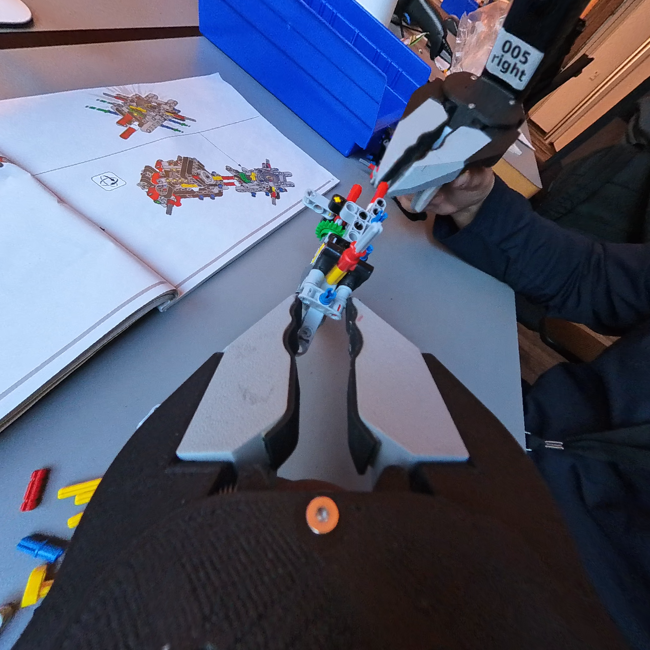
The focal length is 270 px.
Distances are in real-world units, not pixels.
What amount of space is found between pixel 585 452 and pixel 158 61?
614 mm

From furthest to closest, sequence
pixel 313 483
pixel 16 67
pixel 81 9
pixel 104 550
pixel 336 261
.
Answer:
1. pixel 81 9
2. pixel 16 67
3. pixel 313 483
4. pixel 336 261
5. pixel 104 550

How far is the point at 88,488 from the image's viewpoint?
0.411ft

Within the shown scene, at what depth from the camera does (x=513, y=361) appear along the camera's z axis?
331 mm

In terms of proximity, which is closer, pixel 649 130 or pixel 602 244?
pixel 602 244

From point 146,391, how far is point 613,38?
774.1 cm

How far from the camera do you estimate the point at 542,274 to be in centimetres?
37.3

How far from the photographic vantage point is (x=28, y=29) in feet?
0.803

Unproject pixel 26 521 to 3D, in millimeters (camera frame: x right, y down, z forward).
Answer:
(-127, 84, 116)

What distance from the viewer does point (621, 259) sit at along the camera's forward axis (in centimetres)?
34.5

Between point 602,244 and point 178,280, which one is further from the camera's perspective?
point 602,244

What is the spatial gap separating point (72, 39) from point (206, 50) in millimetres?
158

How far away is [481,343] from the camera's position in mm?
321

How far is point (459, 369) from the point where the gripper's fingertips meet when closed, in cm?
19.9

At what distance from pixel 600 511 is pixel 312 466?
282 millimetres

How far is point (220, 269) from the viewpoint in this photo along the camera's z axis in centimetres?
21.5

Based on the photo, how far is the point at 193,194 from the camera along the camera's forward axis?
0.763ft

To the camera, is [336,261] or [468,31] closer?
[336,261]

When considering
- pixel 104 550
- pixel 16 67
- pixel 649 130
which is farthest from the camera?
pixel 649 130

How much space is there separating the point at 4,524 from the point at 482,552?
0.179m

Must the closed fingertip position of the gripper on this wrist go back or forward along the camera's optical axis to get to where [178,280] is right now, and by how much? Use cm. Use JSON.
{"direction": "forward", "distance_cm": 4.0}

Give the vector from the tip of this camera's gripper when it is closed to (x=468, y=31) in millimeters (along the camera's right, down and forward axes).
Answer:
(311, -621, 438)

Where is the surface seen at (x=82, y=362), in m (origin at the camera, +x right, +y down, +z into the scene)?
(-0.126, 0.019, 0.142)

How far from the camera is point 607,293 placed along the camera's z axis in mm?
355

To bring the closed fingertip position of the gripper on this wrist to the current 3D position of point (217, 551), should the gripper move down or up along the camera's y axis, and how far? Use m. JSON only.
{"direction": "down", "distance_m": 0.053}

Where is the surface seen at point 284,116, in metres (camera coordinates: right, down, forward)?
(-0.055, -0.281, 0.368)

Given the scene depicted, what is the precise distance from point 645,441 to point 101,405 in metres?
0.428
